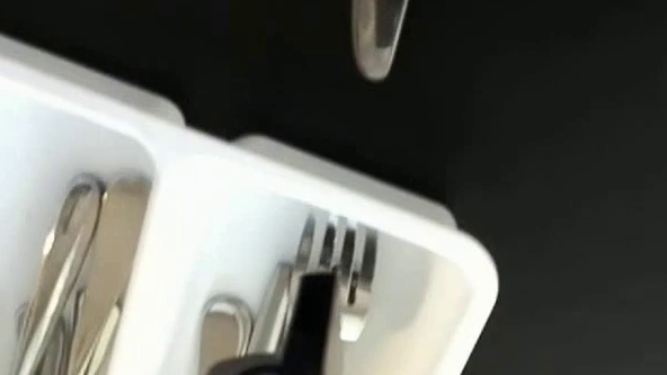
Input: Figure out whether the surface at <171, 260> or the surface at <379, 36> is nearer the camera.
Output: surface at <379, 36>
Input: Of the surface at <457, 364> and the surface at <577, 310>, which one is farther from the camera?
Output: surface at <577, 310>
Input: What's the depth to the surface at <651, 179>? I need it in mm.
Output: 254
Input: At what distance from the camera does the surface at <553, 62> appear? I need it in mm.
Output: 245
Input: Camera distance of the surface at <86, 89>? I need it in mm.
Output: 230
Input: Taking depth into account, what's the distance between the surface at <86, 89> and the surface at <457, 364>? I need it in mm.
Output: 129
